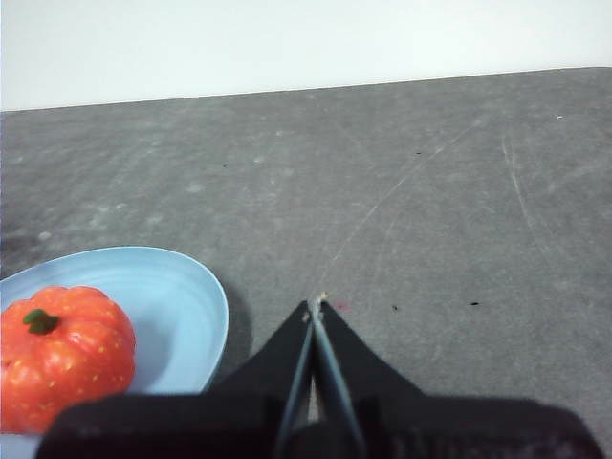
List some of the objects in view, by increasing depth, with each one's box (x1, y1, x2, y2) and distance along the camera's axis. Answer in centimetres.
orange pumpkin: [0, 286, 135, 433], 21.0 cm
light blue plate: [0, 247, 229, 459], 30.3 cm

